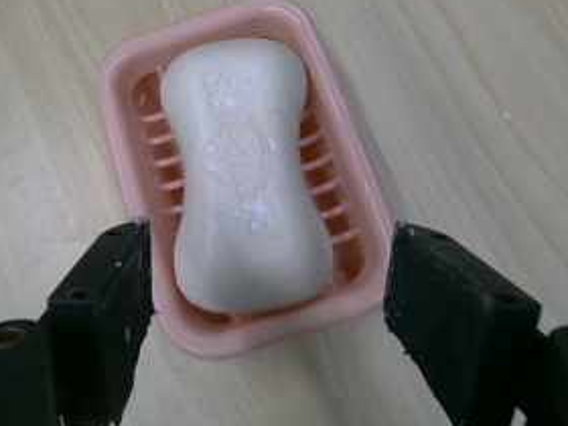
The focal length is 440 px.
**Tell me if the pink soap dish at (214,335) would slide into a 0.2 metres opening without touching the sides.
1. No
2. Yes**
2. Yes

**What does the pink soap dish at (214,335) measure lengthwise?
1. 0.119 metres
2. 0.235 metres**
1. 0.119 metres

